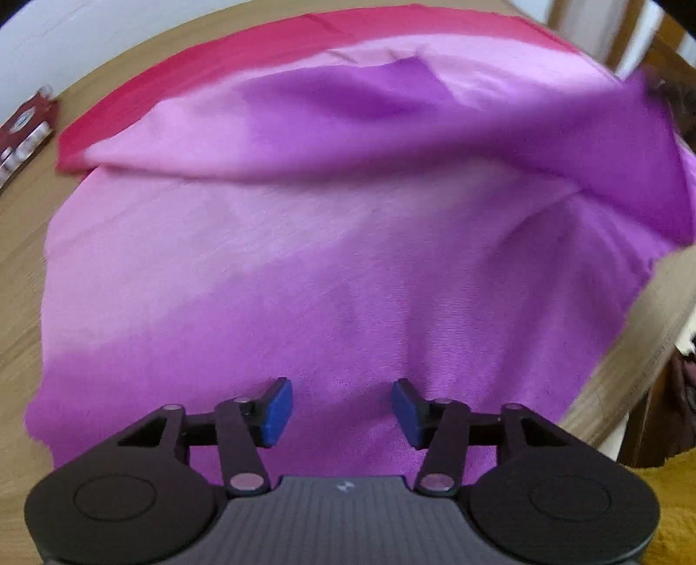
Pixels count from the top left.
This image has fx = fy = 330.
Question: Estimate, in the real 3D scene, the distance from the surface at (161, 127) to the surface at (111, 230). Round it. Tell me briefly.
Answer: About 4in apart.

Question: Estimate, in the real 3D scene, the distance from the surface at (113, 104) to the surface at (261, 232). Round it. Tell me briefly.
Answer: About 15in apart.

Question: Estimate, in the real 3D scene, the distance from the surface at (222, 59) to the surface at (228, 129). Round it. Tell me briefly.
Answer: About 8in apart.

Question: The surface at (228, 129) closer than 6.4in to the lens? Yes or no?
Answer: no

Question: How far back from the lens is the surface at (111, 230)? Round it. Answer in a sentence.
Answer: It's roughly 8in from the lens.

Question: Which is closer to where the photo was taken from, the surface at (113, 104) or the surface at (261, 232)? Answer in a sentence.
Answer: The surface at (261, 232) is closer.

Question: Which is farther out, the surface at (222, 59) or the surface at (473, 149)? Answer in a sentence.
Answer: It would be the surface at (222, 59).

Question: What's the camera's distance to the surface at (161, 127)? Round it. Answer in a sentence.
Answer: The surface at (161, 127) sits about 9in away.

